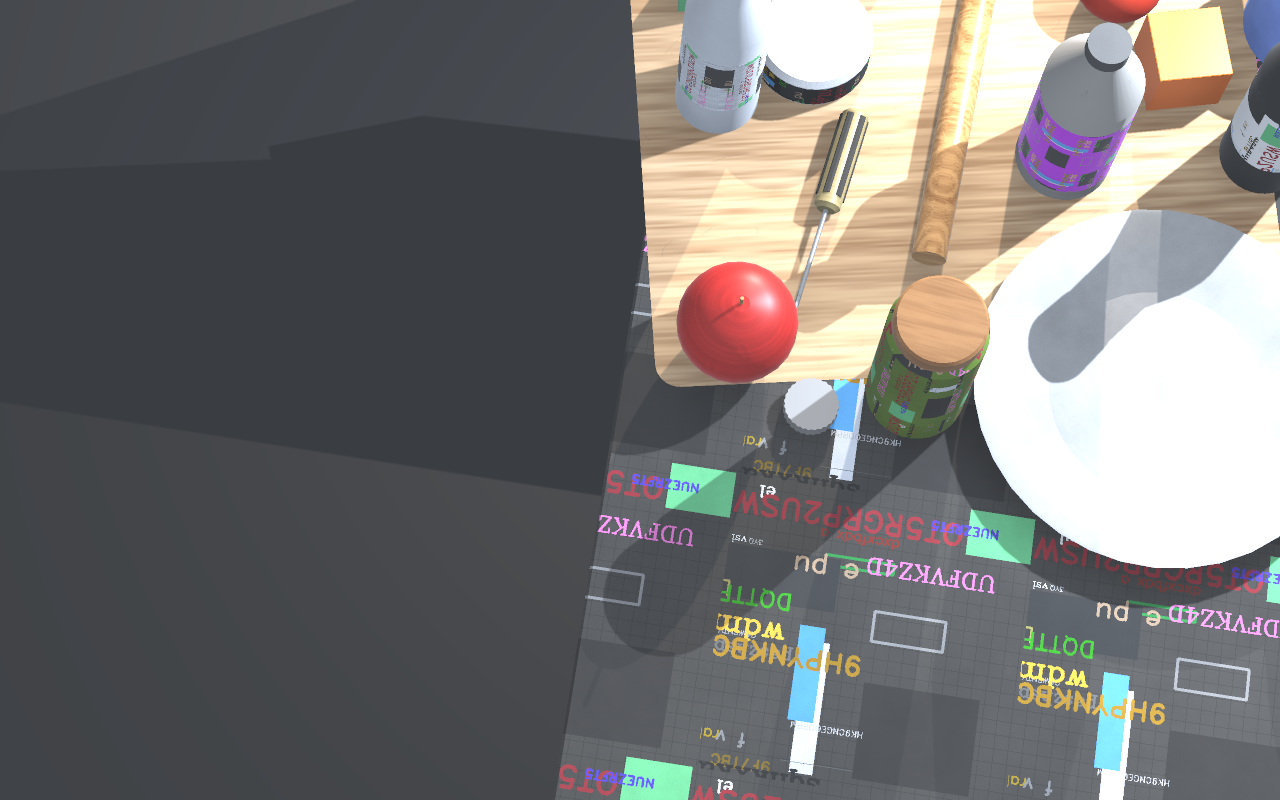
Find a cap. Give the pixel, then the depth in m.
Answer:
(810,406), 2.206 m

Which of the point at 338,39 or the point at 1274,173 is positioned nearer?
the point at 1274,173

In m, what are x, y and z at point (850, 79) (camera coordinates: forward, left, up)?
(2.265, -0.150, 0.228)

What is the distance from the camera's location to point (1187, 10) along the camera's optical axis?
7.437 ft

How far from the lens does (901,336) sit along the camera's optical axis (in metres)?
2.074

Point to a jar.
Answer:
[928, 357]

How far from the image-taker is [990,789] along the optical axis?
213.7 centimetres

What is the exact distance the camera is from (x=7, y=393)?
2.953 meters

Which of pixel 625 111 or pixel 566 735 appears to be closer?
pixel 566 735

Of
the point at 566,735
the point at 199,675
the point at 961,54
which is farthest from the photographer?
the point at 199,675

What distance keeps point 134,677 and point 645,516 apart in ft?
2.764

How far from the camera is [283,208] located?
3.022m

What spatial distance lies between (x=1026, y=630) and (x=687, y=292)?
1.073 feet

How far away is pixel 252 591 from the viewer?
2903 mm

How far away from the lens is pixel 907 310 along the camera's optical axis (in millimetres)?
2080

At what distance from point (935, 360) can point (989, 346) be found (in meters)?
0.155

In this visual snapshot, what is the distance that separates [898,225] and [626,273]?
0.777 metres

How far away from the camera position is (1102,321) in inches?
88.26

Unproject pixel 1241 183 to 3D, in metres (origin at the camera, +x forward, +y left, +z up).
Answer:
(2.277, -0.430, 0.155)
